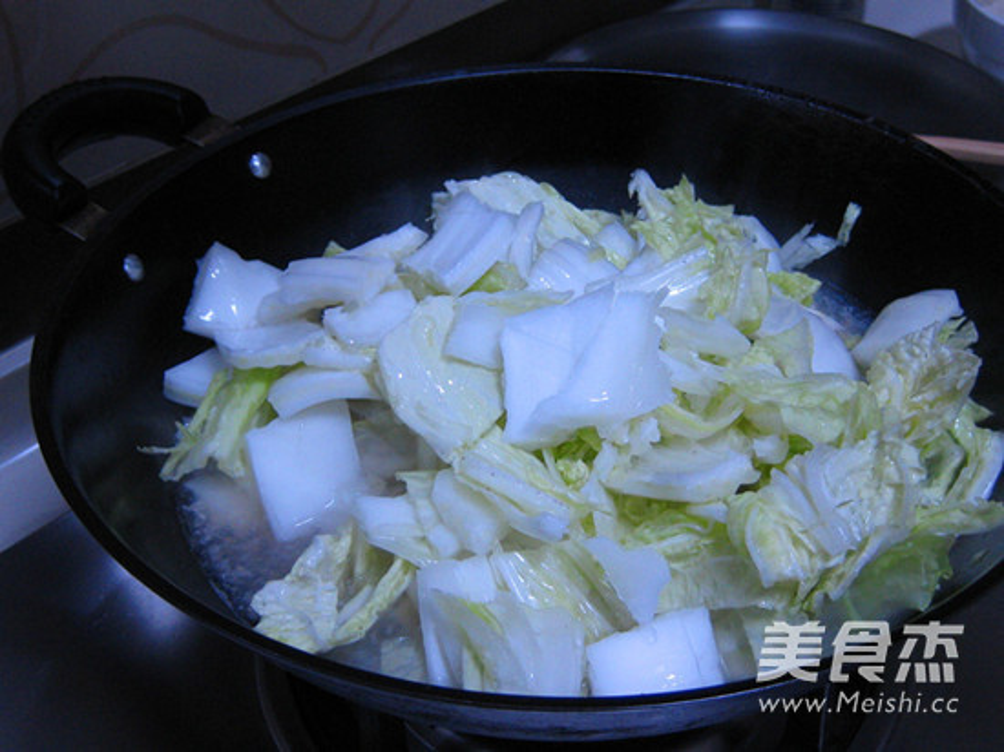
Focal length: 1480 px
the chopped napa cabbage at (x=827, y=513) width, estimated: 4.4 centimetres
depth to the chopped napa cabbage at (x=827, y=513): 49.6 centimetres
